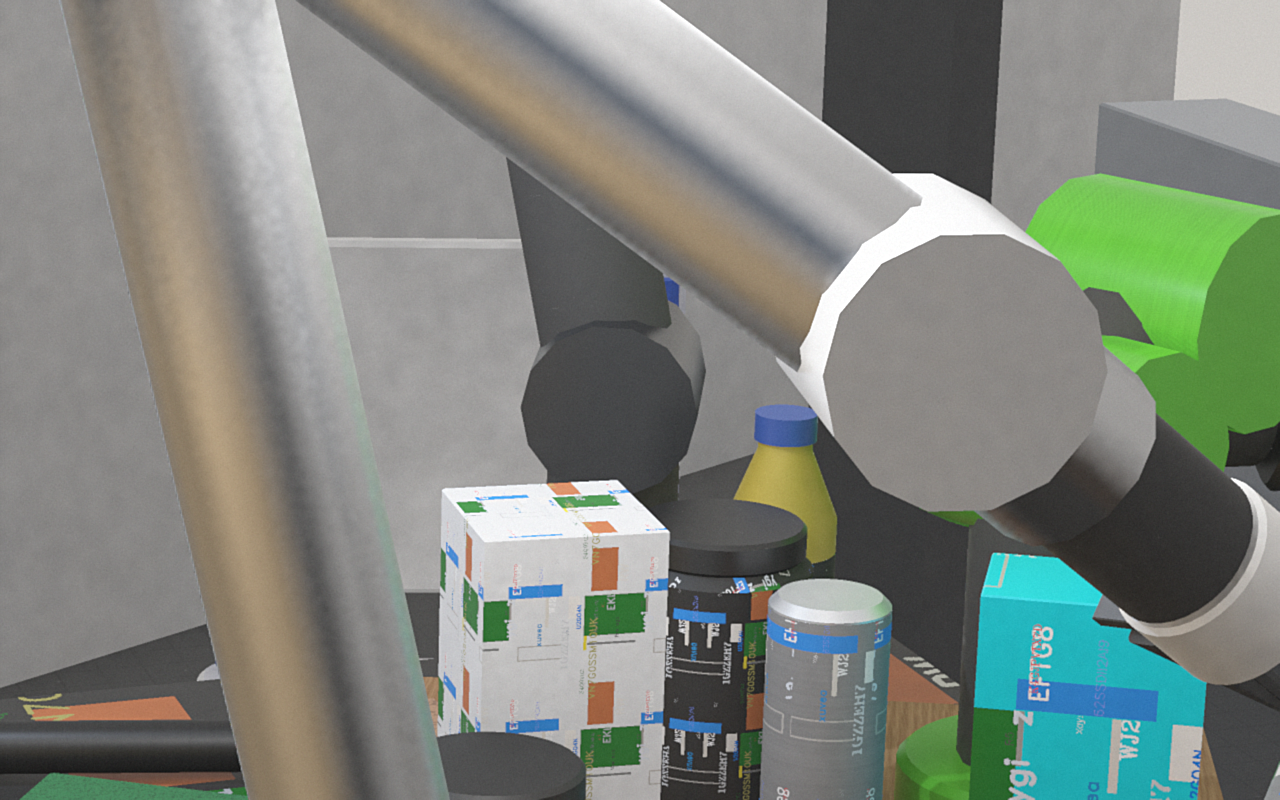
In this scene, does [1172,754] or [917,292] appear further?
[1172,754]

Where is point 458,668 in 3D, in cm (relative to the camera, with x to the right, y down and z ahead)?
(-7.1, 10.5, 133.3)

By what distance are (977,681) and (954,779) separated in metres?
0.134

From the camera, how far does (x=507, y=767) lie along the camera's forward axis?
1258 mm

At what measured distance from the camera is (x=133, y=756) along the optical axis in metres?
1.582

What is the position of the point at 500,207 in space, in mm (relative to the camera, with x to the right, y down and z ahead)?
(-203, -280, 4943)

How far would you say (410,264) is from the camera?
2.989 meters

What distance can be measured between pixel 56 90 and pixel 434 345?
4.538 ft

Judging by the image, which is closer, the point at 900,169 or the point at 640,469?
the point at 640,469

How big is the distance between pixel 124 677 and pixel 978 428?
353.5 centimetres

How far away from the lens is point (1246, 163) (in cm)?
463.4

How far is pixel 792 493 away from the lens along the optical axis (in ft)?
5.281

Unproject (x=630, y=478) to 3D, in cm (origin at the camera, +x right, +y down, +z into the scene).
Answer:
(-0.5, 3.7, 161.7)

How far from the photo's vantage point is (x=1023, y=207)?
606.9cm

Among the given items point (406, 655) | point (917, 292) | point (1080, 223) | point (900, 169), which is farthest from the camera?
point (900, 169)

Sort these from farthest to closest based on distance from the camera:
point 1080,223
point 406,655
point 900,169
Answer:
point 900,169, point 1080,223, point 406,655

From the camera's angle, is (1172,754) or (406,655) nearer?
(406,655)

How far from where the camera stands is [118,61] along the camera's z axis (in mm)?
998

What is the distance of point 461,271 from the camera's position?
2.995 metres

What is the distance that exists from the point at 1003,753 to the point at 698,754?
156mm

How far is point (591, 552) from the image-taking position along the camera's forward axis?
1.296 metres

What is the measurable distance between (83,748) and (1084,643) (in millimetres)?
483
